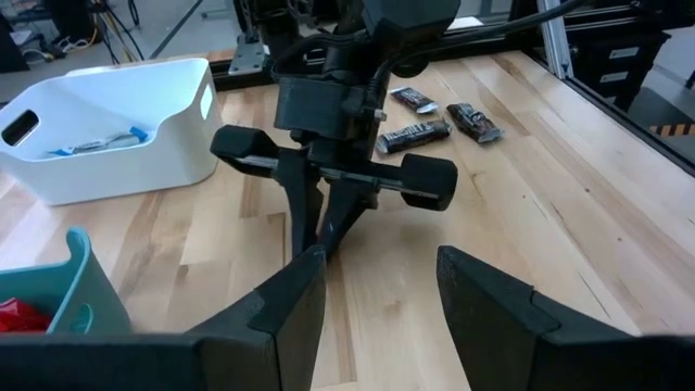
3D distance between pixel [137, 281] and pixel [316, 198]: 15.6 cm
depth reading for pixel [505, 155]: 35.3 cm
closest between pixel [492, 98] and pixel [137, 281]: Pixel [137, 281]
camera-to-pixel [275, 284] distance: 7.8 cm
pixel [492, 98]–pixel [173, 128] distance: 36.4 cm
